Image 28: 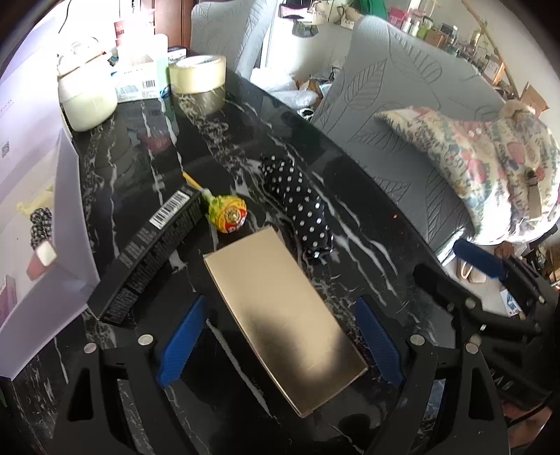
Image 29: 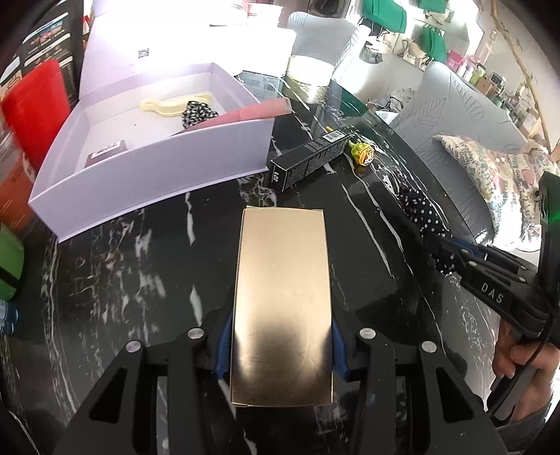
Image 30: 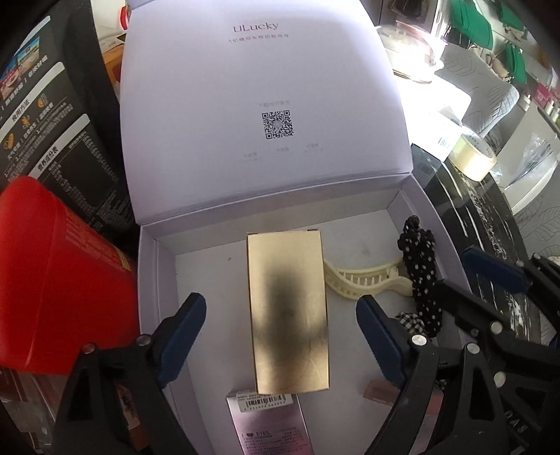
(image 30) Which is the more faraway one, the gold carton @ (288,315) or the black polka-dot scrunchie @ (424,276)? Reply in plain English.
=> That would be the black polka-dot scrunchie.
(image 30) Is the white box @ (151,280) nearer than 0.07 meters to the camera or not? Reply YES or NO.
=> NO
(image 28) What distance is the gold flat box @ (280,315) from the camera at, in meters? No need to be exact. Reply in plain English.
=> About 0.10 meters from the camera.
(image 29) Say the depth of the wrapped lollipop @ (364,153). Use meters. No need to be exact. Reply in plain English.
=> Maybe 0.22 meters.
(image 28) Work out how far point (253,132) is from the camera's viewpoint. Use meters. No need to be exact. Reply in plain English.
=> The depth is 0.23 meters.
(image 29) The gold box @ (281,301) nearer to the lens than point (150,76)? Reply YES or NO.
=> YES
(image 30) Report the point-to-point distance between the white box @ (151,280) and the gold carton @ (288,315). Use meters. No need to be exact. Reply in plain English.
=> The distance is about 0.10 meters.
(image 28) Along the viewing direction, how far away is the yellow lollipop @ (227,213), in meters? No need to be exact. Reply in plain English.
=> About 0.14 meters from the camera.
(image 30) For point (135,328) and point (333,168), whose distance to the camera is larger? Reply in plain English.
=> Point (333,168) is more distant.
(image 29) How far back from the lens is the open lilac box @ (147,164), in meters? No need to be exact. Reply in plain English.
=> Approximately 0.13 meters.
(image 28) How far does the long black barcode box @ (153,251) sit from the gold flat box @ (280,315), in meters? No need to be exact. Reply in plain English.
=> Somewhere around 0.09 meters.
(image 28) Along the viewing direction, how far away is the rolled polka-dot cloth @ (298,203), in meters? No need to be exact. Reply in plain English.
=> Depth: 0.16 meters.
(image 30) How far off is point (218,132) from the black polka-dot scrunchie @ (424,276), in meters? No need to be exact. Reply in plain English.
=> Just about 0.18 meters.
